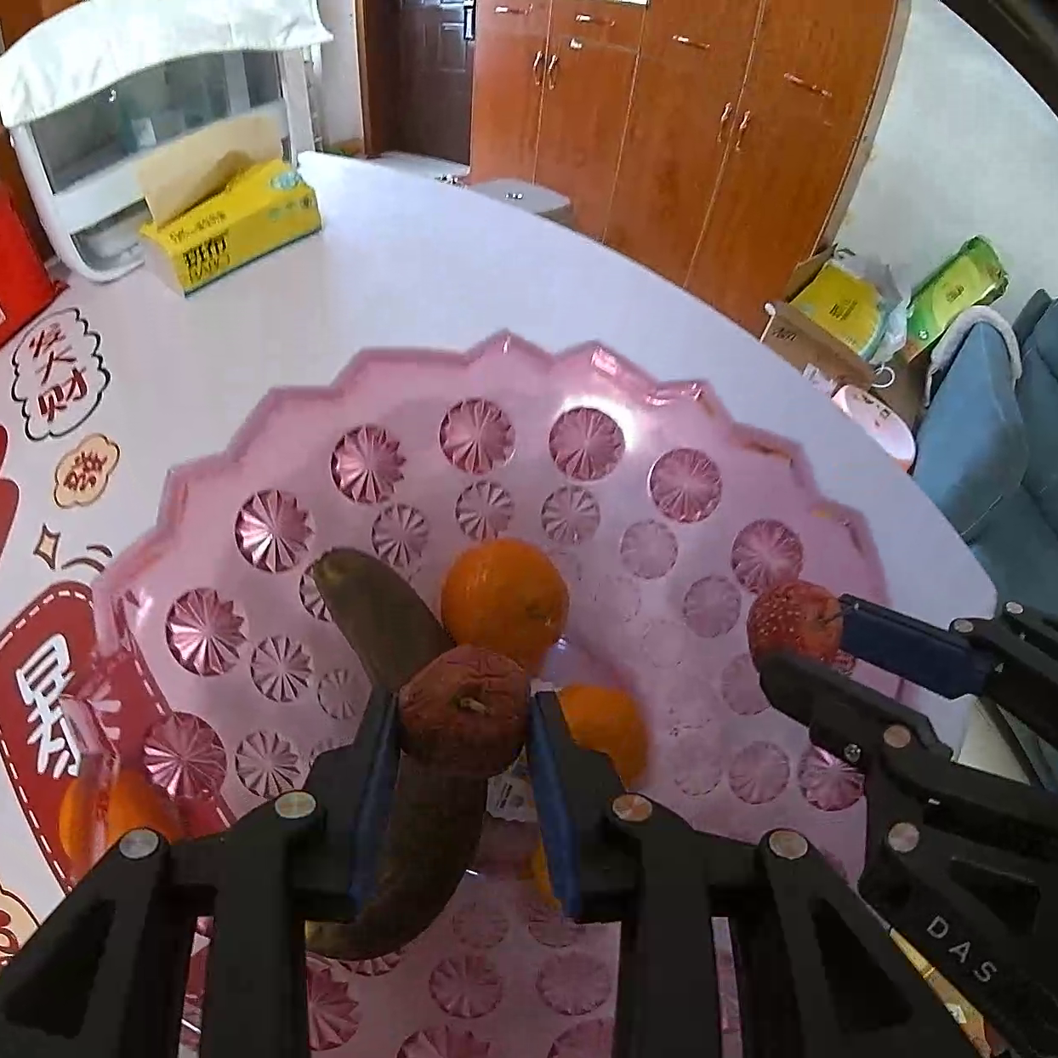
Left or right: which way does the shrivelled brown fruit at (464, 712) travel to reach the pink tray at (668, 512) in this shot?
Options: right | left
right

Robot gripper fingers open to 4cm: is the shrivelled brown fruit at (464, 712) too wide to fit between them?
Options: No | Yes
No

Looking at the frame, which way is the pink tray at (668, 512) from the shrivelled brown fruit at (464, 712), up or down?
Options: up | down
up

